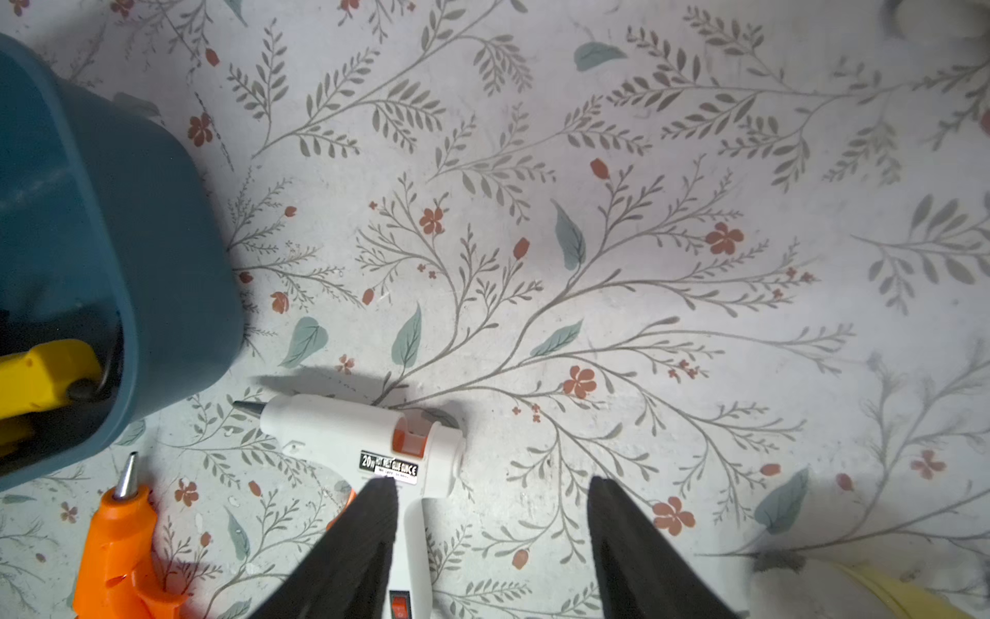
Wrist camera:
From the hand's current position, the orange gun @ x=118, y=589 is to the left.
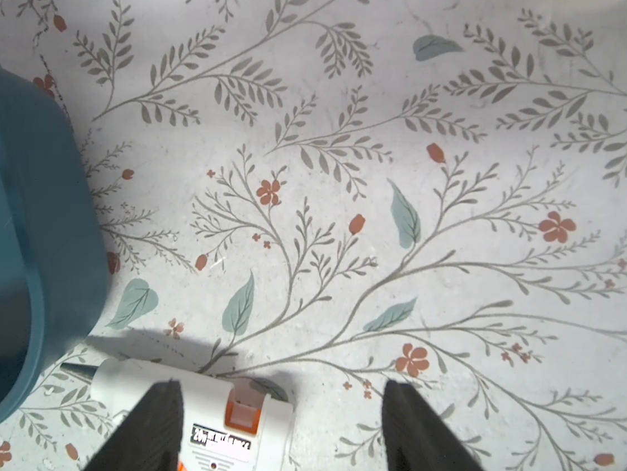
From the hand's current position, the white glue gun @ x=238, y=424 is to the left.
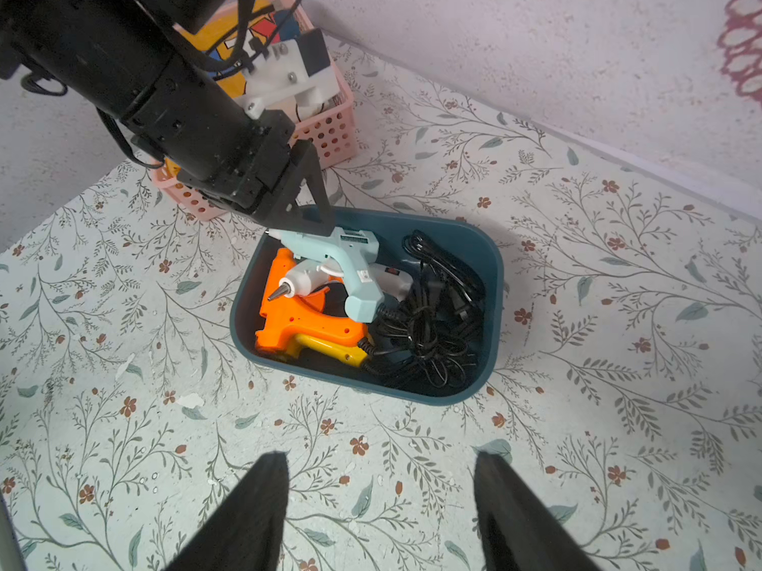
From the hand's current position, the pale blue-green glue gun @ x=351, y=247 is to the left.
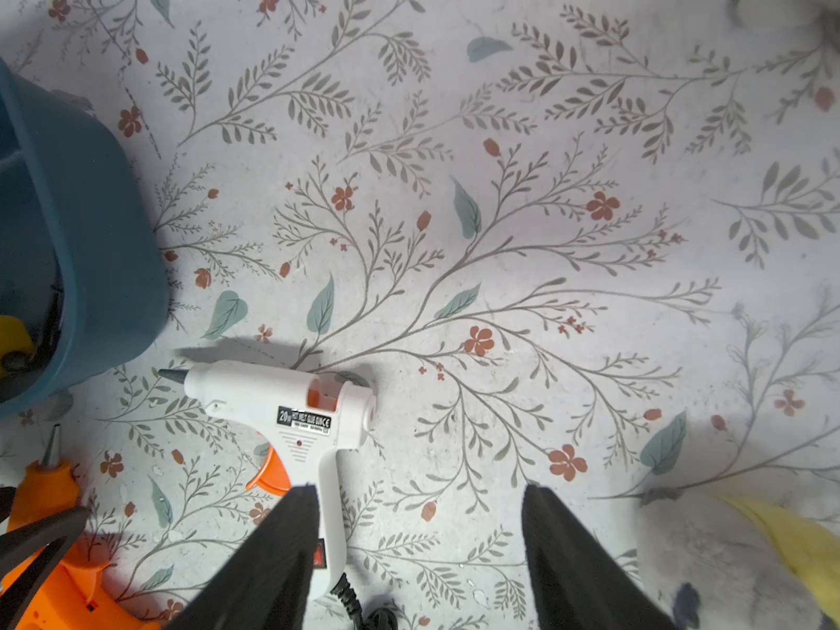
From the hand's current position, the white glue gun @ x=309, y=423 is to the left.
